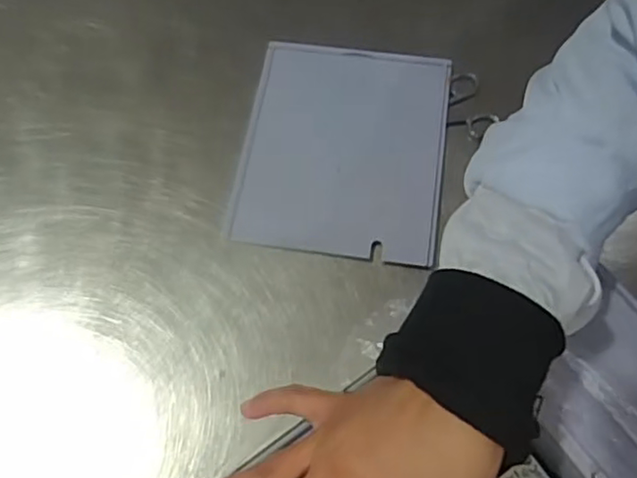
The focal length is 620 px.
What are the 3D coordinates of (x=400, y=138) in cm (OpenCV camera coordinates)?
(7.1, -8.6, 52.7)

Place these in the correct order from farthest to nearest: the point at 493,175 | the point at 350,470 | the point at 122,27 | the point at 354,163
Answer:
the point at 122,27 > the point at 354,163 > the point at 493,175 > the point at 350,470

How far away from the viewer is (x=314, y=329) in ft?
1.553

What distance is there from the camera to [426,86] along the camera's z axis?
543mm

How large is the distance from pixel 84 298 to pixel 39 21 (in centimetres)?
27.5

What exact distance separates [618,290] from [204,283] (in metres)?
0.295

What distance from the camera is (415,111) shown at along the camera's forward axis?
537mm

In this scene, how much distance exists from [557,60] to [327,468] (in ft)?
0.800

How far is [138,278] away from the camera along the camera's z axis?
493 mm

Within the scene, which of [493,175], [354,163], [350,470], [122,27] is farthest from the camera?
[122,27]

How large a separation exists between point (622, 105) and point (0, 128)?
19.17 inches

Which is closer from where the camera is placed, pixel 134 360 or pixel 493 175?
pixel 493 175

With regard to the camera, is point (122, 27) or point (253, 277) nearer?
point (253, 277)

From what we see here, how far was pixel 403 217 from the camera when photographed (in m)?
0.500

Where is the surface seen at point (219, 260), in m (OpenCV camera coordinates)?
(-0.079, 0.017, 0.495)

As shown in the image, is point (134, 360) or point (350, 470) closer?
point (350, 470)

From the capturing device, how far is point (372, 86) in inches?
21.45

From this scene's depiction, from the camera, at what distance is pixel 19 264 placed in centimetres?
49.2

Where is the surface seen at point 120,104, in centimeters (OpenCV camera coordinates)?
(-17.6, -12.0, 54.8)

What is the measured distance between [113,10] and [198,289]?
294mm

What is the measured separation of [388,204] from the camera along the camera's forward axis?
0.504m

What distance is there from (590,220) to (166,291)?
0.321 meters

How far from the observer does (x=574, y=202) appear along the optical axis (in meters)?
0.287
